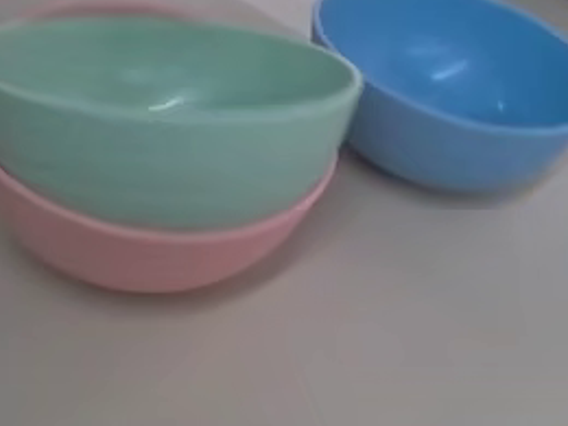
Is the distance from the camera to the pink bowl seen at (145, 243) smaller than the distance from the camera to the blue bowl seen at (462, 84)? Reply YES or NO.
YES
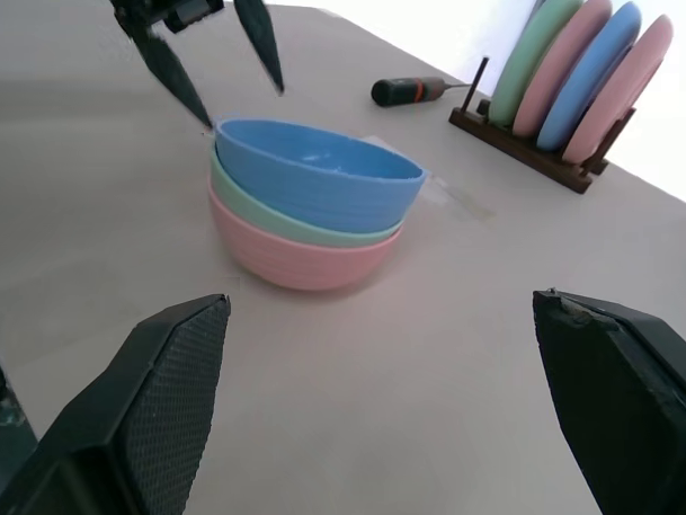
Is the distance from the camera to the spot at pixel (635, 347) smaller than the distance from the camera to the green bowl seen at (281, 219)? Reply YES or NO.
YES
